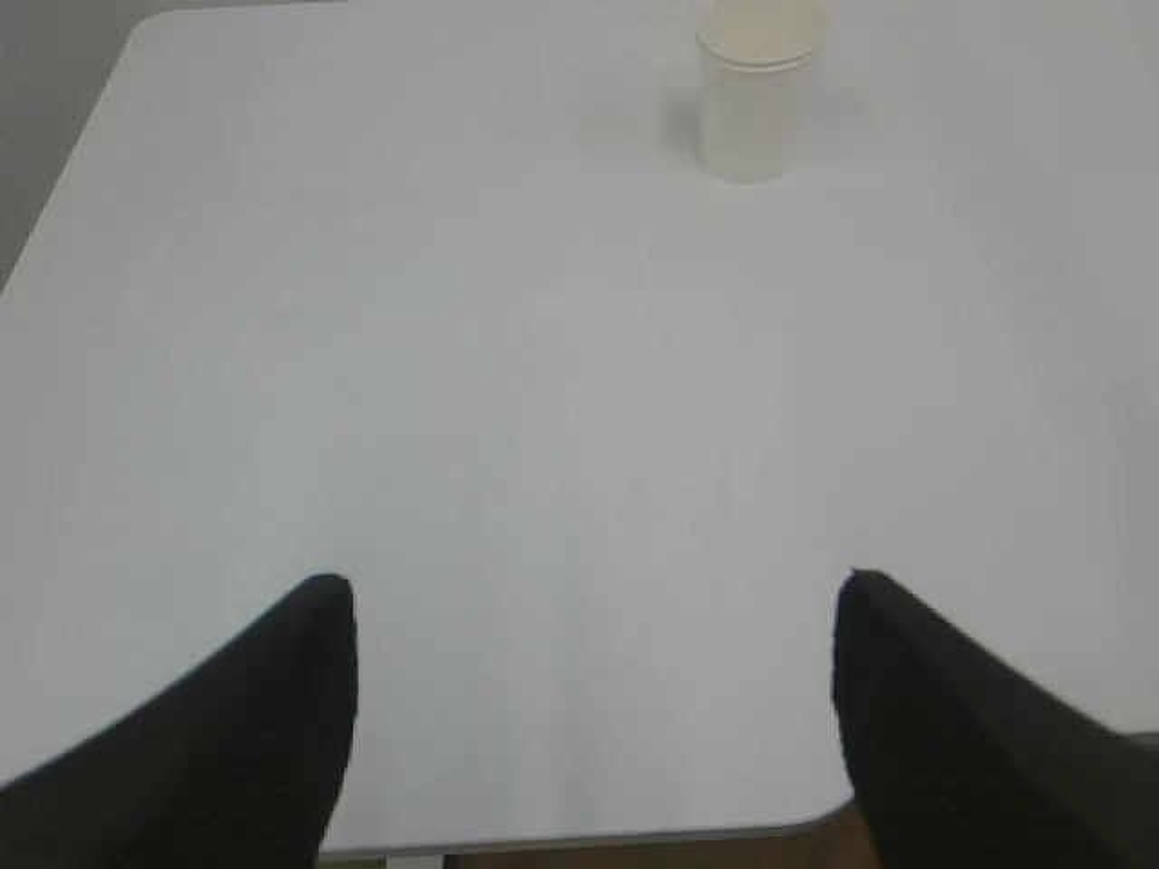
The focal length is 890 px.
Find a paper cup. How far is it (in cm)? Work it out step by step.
Location: (756, 95)
Edge pixels: (701, 92), (808, 92)
Span in pixels = 808 - 701 = 107 px
Real span ≈ 5.8 cm
Depth = focal length × real span / span in pixels = 890 × 5.8 / 107 = 48.2 cm
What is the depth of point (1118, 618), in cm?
35.4
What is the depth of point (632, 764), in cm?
32.6
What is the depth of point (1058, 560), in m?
0.37
